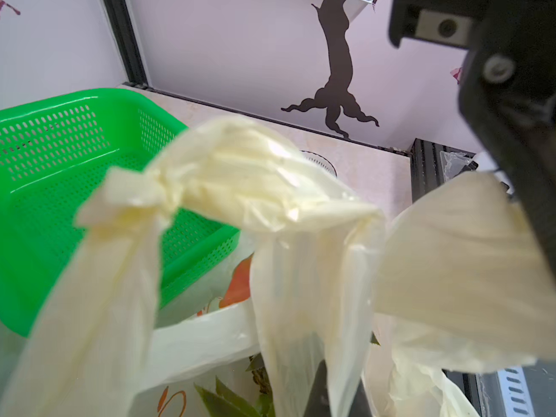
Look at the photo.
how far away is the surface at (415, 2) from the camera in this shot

8.3 cm

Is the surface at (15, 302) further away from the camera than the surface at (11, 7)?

No

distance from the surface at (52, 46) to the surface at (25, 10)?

5.9 cm

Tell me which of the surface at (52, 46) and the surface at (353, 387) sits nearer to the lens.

The surface at (353, 387)

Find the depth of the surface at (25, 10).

58.9 cm

